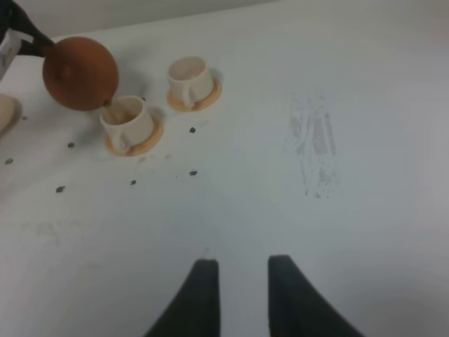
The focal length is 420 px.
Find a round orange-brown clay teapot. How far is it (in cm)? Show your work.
Location: (80, 71)
Edges: (80, 37), (80, 109)
Size in the image = 109 - 37 = 72 px
Real size: about 7.9 cm
Distance from the camera = focal length * real size / size in the image = 420 * 7.9 / 72 = 46.1 cm
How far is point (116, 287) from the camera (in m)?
0.41
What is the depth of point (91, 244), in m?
0.45
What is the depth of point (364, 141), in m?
0.47
